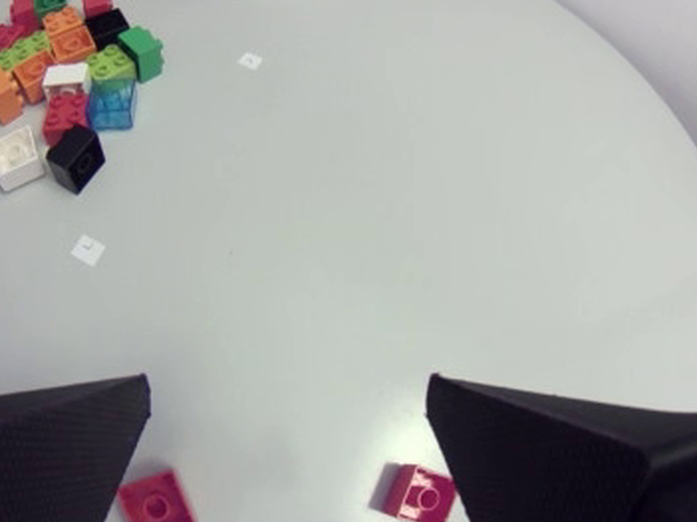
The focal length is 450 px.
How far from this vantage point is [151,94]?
11.60 inches

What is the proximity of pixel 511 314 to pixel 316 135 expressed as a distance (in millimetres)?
189

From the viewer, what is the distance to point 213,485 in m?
0.212

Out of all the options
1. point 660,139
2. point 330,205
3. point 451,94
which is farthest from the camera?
point 660,139

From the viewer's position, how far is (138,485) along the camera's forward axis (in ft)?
0.606

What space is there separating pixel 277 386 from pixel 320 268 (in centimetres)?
7.7

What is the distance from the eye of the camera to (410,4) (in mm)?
425

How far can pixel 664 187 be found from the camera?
44.5cm

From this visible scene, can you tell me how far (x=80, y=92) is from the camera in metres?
0.256

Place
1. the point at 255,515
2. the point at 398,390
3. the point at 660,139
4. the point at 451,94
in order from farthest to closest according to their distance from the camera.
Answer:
the point at 660,139, the point at 451,94, the point at 398,390, the point at 255,515

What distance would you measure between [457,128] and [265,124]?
0.161 metres

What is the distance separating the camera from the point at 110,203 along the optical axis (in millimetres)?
255

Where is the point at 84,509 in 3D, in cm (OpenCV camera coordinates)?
(-4.7, 4.6, 6.4)

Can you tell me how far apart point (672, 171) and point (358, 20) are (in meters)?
0.432

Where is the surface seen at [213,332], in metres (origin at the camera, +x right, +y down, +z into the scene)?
(-0.076, 0.040, 0.245)

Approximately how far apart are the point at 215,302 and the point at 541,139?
328 millimetres

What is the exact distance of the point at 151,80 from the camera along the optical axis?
300 mm

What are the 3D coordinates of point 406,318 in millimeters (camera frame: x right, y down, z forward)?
(37, 36, 282)

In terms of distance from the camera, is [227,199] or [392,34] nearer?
[227,199]

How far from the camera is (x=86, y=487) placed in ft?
0.215

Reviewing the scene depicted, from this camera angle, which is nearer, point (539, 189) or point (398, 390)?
point (398, 390)

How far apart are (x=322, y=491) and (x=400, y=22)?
0.410 m

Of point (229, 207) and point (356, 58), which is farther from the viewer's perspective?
point (356, 58)
